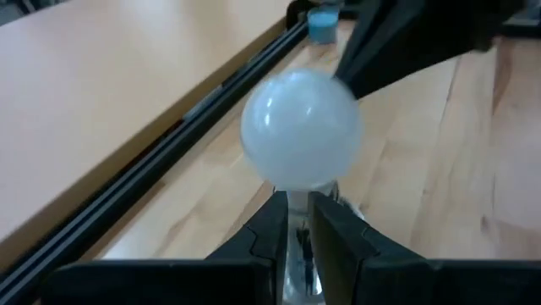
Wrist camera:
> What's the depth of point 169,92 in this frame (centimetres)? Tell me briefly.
Looks like 39.6 centimeters.
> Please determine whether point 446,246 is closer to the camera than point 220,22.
yes
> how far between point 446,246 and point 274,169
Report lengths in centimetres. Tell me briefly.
roughly 17.8 centimeters
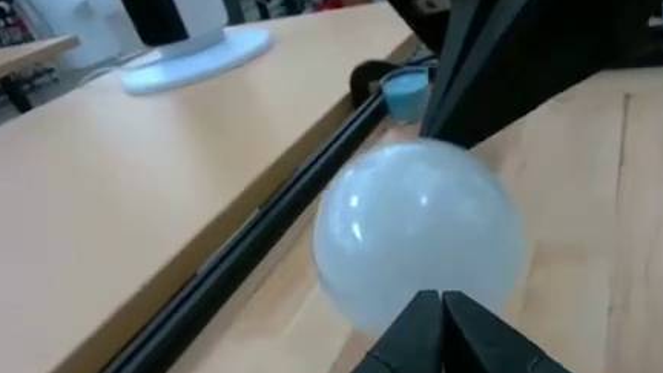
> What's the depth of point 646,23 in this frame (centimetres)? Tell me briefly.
Looks like 15.2 centimeters.
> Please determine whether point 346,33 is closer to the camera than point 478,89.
no
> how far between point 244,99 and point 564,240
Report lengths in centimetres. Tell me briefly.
roughly 53.9 centimeters
